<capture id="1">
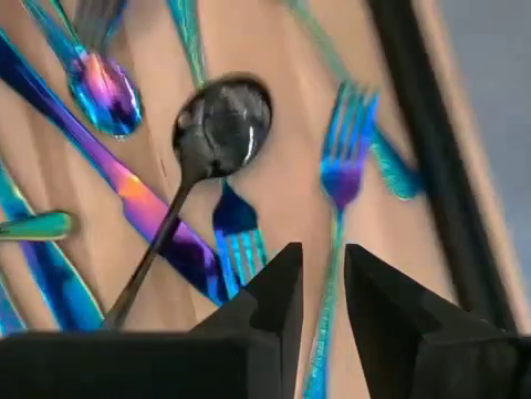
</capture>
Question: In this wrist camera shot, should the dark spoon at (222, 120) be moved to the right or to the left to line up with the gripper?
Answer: Right

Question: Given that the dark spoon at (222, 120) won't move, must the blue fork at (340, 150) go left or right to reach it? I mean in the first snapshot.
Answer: Left

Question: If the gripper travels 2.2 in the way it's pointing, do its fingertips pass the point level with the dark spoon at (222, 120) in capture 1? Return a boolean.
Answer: False

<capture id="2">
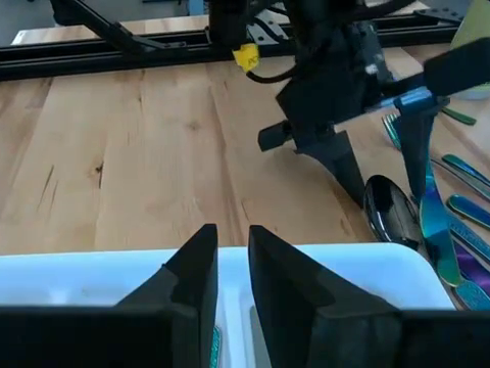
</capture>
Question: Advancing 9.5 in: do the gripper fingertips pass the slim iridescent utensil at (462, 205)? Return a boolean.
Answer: True

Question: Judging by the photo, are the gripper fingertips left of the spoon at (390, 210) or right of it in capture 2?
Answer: Left

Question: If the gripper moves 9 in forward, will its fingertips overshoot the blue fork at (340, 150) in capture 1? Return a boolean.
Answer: True

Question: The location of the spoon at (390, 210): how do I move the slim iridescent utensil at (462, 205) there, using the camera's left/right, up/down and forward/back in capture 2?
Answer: Left 3.1 in / down 0.1 in / back 1.0 in

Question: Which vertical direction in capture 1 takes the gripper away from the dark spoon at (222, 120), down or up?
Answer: Down

